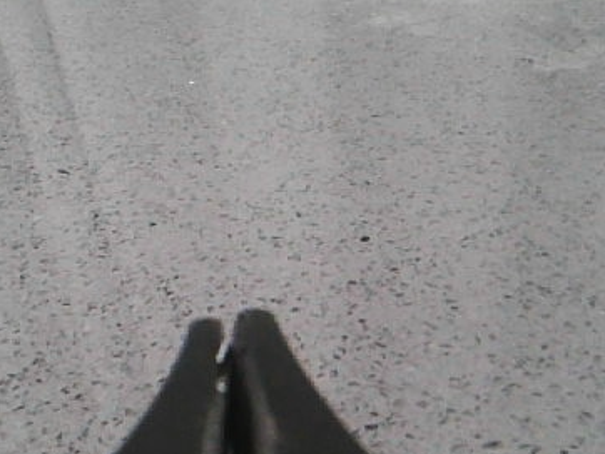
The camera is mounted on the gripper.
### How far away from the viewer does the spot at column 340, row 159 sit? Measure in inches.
About 13.3 inches from the camera.

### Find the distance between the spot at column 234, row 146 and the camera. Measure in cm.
It's roughly 35.2 centimetres from the lens.

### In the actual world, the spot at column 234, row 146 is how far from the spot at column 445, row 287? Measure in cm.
Estimated: 12.6 centimetres.

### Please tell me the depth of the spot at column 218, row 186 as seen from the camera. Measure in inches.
12.7 inches.

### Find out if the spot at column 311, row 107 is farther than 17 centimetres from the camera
yes

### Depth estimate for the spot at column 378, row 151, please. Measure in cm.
Looks like 34.3 centimetres.

